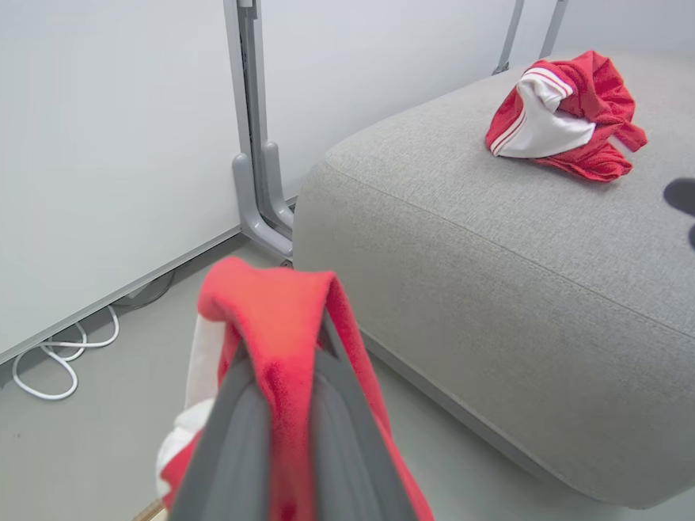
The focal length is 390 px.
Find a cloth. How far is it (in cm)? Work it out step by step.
Location: (568, 105)
Edge pixels: (559, 167), (588, 51)
Apparent size = √((588 - 559)² + (167 - 51)²) = 120 px
True size ≈ 12.4 cm
Distance = focal length · true size / apparent size = 390 · 12.4 / 120 = 40.3 cm
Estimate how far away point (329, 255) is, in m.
0.562
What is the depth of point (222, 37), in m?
0.632
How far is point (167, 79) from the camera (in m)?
0.602
